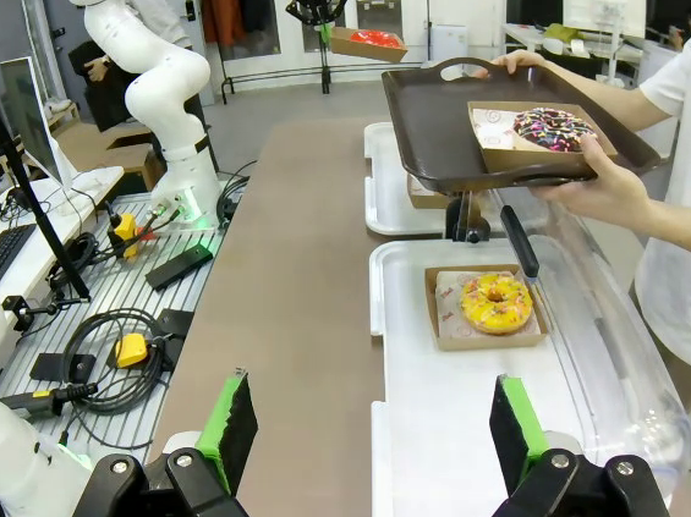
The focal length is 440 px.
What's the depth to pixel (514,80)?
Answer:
658 millimeters.
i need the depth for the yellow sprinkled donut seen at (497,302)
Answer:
542 millimeters.
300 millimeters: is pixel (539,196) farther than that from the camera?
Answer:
Yes.
